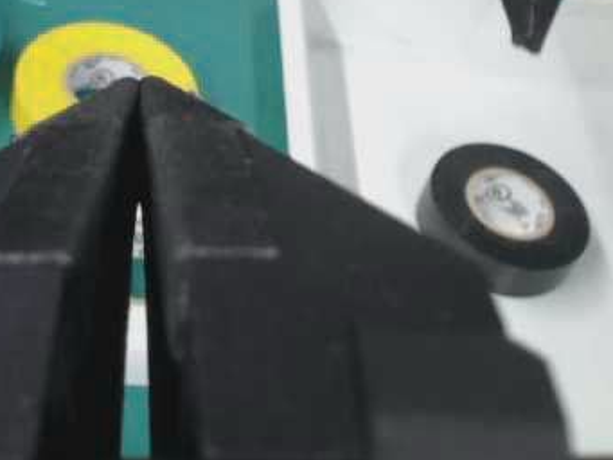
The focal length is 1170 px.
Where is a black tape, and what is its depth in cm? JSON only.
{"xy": [452, 211], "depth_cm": 45.8}
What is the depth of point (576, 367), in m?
0.450
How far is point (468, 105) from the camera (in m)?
0.540
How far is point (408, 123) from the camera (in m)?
0.523
